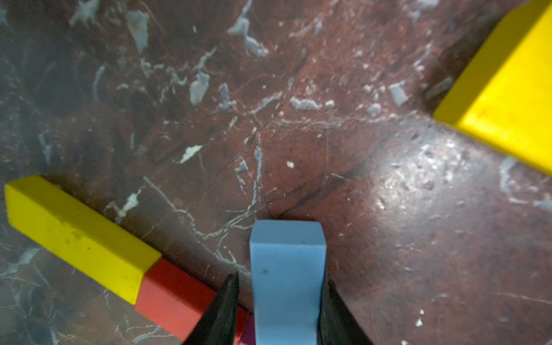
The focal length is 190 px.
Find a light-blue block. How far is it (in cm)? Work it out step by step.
Pixel: (286, 243)
Edges: (252, 282), (322, 282)
Span in the image = 322 - 252 = 70 px
Actual span ~ 2.8 cm
Depth = focal length * actual span / span in the image = 190 * 2.8 / 70 = 7.6 cm
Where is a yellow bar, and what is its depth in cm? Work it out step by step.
Pixel: (67, 228)
Edges: (61, 258), (92, 209)
Span in the image = sqrt((92 - 61)**2 + (258 - 209)**2) = 58 px
Actual span ~ 3.2 cm
Depth = focal length * actual span / span in the image = 190 * 3.2 / 58 = 10.5 cm
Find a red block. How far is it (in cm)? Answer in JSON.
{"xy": [175, 298], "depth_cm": 10.2}
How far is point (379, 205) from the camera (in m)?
0.078
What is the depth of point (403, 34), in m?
0.060
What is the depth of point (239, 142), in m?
0.083
